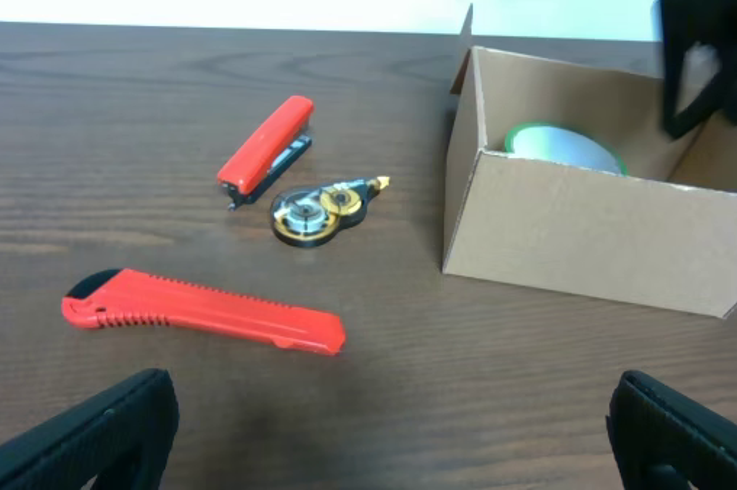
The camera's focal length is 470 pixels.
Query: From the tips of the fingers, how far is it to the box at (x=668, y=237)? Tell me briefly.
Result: Around 9.0 inches, I'd say.
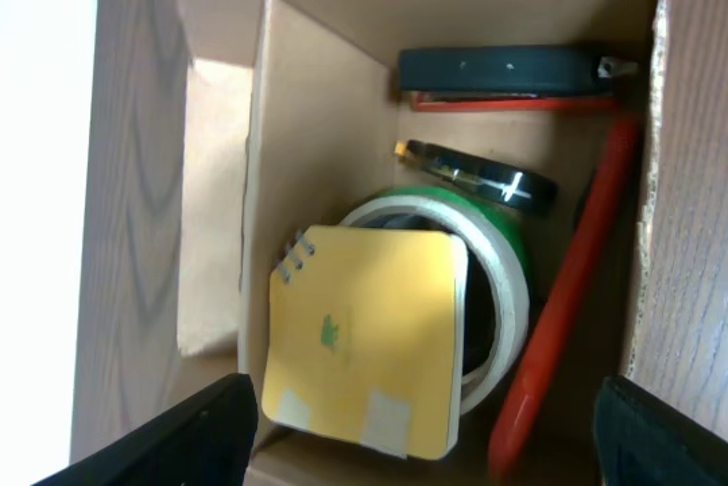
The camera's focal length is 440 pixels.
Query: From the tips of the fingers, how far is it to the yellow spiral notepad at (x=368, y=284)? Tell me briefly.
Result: Around 2.7 inches, I'd say.
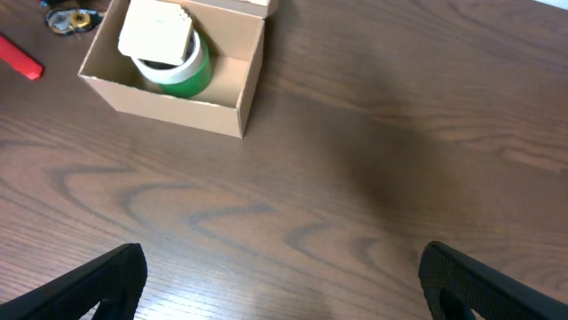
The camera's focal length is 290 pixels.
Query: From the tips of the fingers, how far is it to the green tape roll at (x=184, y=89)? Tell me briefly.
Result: Around 14.1 inches, I'd say.
